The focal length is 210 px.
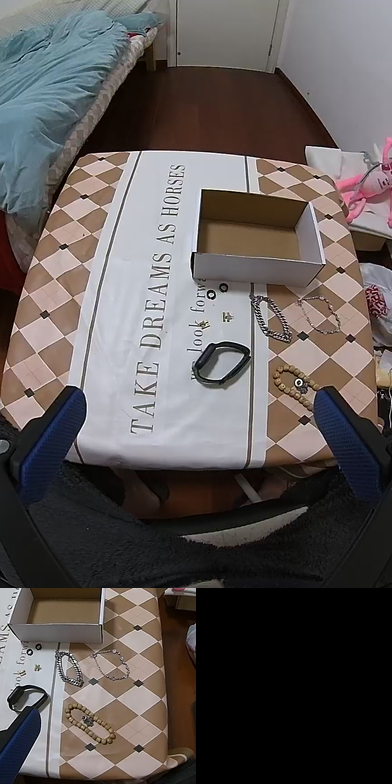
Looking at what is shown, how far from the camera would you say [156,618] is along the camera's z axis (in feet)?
1.384

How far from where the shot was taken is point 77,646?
0.412 m

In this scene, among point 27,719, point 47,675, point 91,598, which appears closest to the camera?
point 27,719

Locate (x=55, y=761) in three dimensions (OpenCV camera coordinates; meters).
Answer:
(-0.079, 0.137, 0.352)

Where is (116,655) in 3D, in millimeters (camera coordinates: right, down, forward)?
(36, -60, 403)

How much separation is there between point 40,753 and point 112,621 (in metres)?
0.300

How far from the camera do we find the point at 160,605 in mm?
937

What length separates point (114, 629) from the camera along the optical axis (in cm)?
41.9

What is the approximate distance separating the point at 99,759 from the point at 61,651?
21.7cm

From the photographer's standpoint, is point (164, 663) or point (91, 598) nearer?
point (91, 598)

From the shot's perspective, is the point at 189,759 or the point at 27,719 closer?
the point at 27,719

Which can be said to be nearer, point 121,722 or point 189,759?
point 121,722

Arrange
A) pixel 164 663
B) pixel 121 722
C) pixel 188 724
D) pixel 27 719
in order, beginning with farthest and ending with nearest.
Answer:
pixel 164 663, pixel 188 724, pixel 121 722, pixel 27 719

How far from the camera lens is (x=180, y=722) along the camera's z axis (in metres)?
0.785

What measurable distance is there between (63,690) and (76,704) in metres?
0.037

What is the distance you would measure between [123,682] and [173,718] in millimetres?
498

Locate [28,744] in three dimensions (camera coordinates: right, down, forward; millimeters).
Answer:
(-38, 33, 106)

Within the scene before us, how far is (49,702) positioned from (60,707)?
0.079ft

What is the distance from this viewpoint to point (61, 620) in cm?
42.8

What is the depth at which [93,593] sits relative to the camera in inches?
16.68

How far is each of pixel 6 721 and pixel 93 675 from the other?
0.643ft

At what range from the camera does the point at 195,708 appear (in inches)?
30.92

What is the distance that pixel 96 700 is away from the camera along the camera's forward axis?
0.380 m
